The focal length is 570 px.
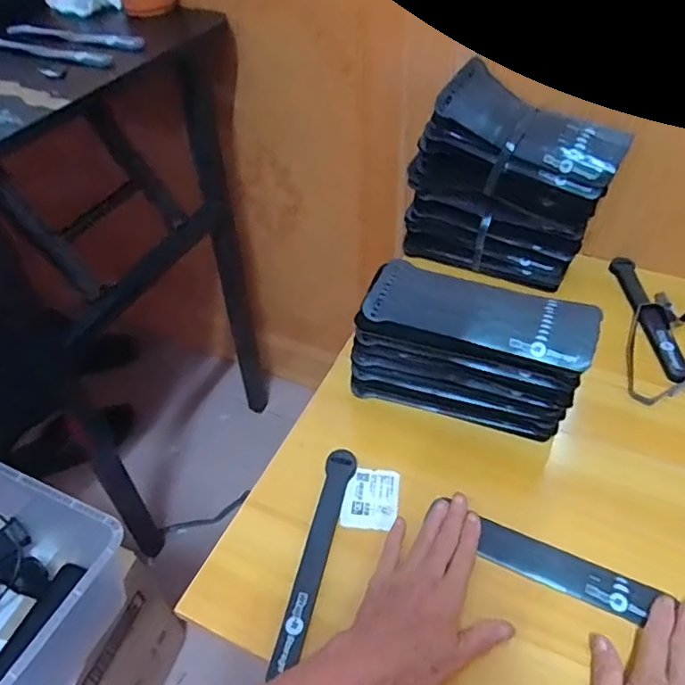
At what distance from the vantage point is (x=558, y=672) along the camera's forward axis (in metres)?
0.426

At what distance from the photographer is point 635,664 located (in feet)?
1.322

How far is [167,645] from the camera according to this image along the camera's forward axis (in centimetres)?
86.0

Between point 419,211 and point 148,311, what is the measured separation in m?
0.902

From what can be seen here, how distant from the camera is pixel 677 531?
0.541m

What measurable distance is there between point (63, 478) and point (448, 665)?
0.946 metres

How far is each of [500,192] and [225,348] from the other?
89.6 centimetres

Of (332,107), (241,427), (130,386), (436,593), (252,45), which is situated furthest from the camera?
(130,386)

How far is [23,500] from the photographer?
0.738 m

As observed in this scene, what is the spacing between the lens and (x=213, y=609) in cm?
46.7

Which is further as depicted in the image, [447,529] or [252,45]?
[252,45]

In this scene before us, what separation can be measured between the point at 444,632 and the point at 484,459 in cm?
20.0

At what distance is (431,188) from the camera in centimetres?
68.8

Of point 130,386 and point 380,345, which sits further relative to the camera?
point 130,386

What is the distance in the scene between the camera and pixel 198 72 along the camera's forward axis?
77.8 centimetres

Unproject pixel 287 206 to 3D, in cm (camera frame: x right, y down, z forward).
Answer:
(-9.4, -23.2, 97.7)

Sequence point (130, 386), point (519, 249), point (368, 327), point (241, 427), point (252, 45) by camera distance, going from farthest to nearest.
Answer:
point (130, 386), point (241, 427), point (252, 45), point (519, 249), point (368, 327)

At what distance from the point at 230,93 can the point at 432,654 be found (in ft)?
2.520

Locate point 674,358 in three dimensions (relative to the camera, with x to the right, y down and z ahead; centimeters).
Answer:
(35.6, 1.7, 61.3)

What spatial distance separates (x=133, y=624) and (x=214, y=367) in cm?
66.2

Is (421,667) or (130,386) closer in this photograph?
(421,667)

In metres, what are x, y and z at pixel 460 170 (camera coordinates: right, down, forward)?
(0.136, -0.198, 0.660)

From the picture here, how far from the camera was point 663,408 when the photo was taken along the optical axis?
22.78 inches
